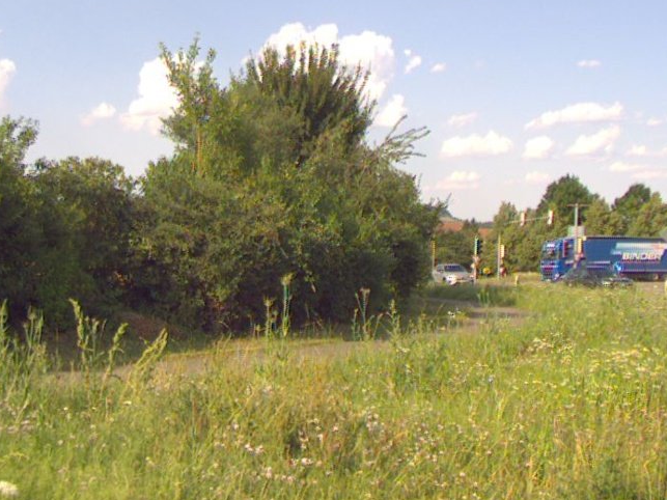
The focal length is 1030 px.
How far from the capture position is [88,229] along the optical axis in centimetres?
1678

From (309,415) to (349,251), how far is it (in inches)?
581

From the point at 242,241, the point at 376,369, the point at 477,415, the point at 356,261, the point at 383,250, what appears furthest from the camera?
the point at 383,250

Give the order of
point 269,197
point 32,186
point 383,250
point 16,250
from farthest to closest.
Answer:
point 383,250, point 269,197, point 32,186, point 16,250

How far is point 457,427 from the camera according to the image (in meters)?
7.42

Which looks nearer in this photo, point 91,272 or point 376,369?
point 376,369

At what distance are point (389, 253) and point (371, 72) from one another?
684 inches

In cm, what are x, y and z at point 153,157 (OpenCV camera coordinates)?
(-365, -180, 2056)

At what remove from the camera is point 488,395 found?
355 inches

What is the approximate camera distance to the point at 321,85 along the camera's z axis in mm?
37203

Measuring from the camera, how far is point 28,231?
13.3 metres

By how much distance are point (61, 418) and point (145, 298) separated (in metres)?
11.1

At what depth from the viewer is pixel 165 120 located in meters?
23.7

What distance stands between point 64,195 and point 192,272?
2.66m

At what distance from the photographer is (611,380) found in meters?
9.15

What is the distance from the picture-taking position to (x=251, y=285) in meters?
17.3

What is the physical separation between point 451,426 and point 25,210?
8.70m

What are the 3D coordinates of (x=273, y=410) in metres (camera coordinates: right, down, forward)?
(-0.35, 0.88, 5.90)

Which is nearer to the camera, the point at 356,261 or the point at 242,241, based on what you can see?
the point at 242,241

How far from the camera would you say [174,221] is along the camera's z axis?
16.4 meters

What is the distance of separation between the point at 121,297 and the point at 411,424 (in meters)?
11.1

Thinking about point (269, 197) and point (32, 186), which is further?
point (269, 197)

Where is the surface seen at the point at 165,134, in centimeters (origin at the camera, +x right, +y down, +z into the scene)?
(-392, -260, 2372)
